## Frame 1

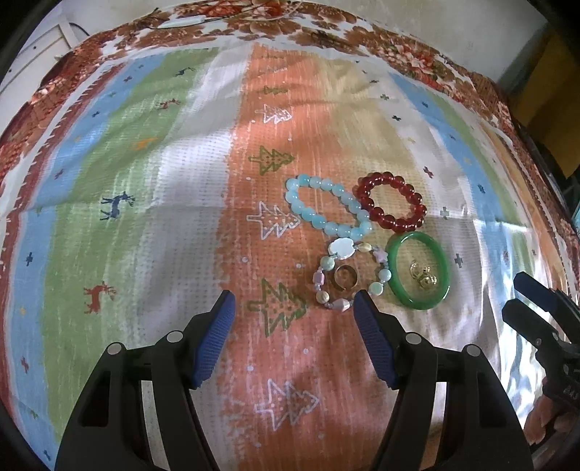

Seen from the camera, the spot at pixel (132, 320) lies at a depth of 116 mm.
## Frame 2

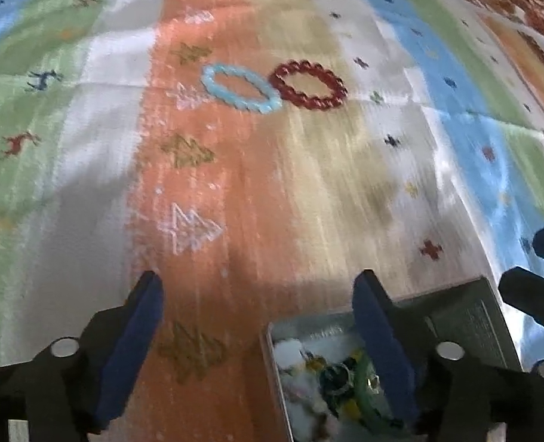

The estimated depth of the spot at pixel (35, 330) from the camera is 177 mm.
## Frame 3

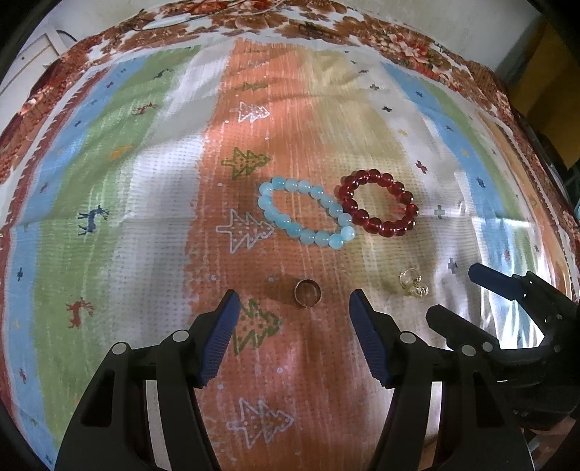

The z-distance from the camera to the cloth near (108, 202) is 142 mm.
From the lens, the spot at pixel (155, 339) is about 114 mm away.
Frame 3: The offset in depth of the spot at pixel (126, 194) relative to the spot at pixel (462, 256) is -32 mm.
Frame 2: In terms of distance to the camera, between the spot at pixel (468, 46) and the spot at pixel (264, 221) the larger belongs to the spot at pixel (468, 46).
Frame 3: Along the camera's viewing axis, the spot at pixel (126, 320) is 113 mm out.
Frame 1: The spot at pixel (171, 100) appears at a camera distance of 215 mm.
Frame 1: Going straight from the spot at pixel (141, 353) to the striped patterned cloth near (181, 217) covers 115 mm.
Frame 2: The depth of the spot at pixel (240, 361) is 207 mm.
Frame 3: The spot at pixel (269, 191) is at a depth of 173 mm.
